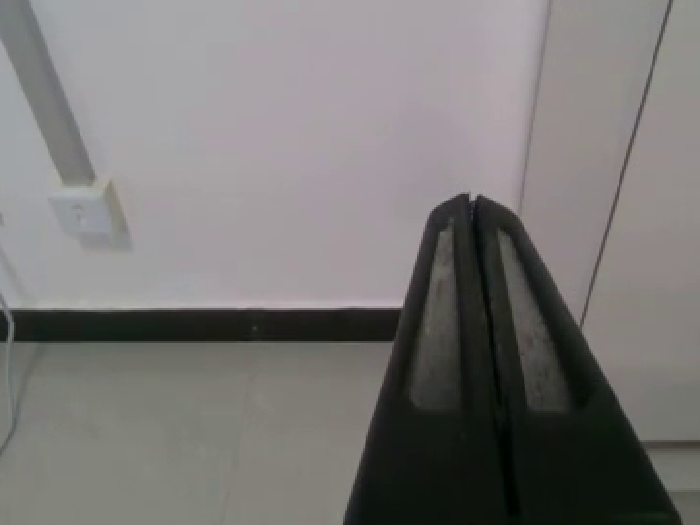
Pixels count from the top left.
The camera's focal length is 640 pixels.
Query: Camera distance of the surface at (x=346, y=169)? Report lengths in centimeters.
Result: 84.9 centimeters from the camera.
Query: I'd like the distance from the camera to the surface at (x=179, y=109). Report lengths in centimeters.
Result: Estimated at 80.5 centimeters.
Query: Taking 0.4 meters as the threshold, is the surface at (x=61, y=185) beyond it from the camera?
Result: yes
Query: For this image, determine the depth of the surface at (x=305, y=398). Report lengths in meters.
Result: Approximately 0.990 meters.
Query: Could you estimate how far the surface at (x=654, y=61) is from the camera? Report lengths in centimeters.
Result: The depth is 43.5 centimeters.
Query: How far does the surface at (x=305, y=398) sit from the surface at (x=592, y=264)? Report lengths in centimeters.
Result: ~55.3 centimeters
